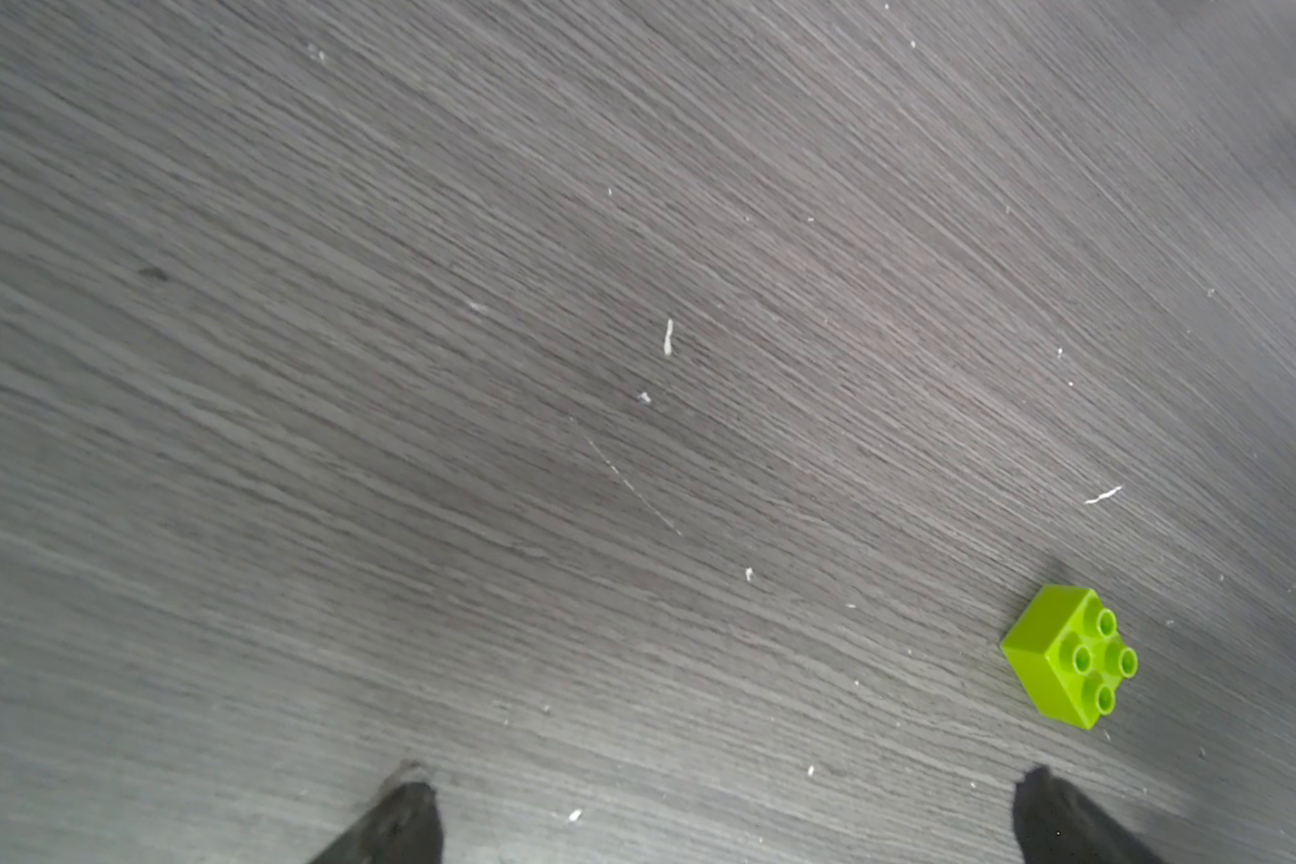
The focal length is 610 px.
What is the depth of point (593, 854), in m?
0.151
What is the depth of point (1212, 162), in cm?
29.4
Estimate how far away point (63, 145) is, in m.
0.121
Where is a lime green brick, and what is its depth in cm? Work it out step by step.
Location: (1071, 658)
Edges: (1029, 695), (1114, 614)
Size in pixels = √((1114 - 1029)² + (695 - 614)²) = 117 px
Real size ≈ 3.8 cm
Depth = focal length · real size / size in pixels = 610 · 3.8 / 117 = 19.8 cm
